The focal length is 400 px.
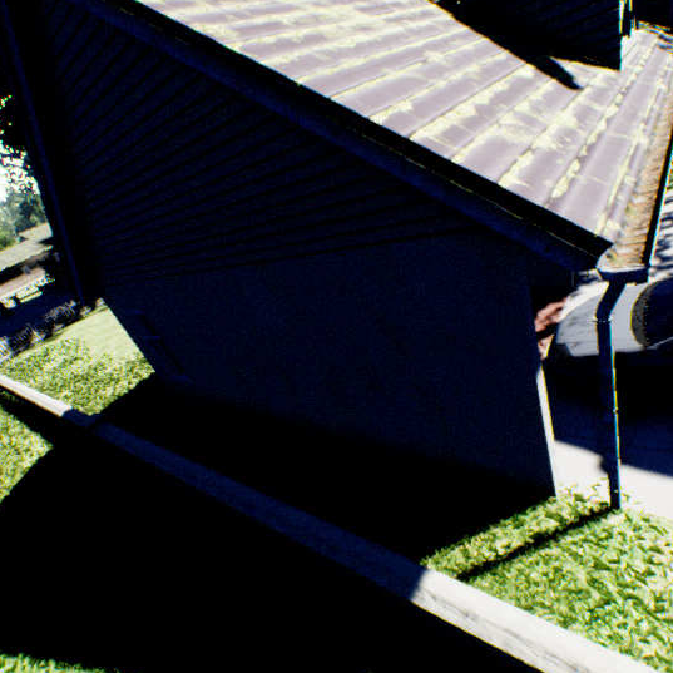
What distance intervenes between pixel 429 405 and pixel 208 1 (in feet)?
16.2

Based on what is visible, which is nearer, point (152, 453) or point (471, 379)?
point (471, 379)

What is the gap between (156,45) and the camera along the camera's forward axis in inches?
150

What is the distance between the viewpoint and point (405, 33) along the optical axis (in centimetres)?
458

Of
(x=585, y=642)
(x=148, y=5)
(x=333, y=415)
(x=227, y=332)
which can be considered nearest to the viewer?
(x=585, y=642)

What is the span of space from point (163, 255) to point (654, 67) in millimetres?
8229

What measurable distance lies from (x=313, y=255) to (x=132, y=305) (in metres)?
6.01

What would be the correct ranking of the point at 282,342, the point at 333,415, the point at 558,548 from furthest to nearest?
the point at 333,415 > the point at 282,342 > the point at 558,548

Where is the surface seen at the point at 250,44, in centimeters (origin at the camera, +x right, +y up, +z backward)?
(-73, 244, -342)

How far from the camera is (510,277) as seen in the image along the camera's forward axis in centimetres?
357

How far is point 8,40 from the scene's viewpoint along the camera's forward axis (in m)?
5.09

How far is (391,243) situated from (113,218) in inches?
219

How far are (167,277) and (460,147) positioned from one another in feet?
19.2

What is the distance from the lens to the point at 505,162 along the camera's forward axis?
2.96 metres

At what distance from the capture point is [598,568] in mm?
4051

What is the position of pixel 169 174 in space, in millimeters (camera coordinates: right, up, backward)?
(-2267, 2187, -5491)

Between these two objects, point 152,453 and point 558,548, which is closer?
point 558,548

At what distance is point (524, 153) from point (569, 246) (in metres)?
0.89

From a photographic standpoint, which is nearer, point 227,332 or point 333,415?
point 333,415

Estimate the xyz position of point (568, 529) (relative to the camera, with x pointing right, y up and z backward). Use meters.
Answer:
(2.61, -2.18, -4.47)

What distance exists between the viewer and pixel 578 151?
3392 millimetres

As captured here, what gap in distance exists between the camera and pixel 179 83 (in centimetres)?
445

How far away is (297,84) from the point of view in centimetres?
312
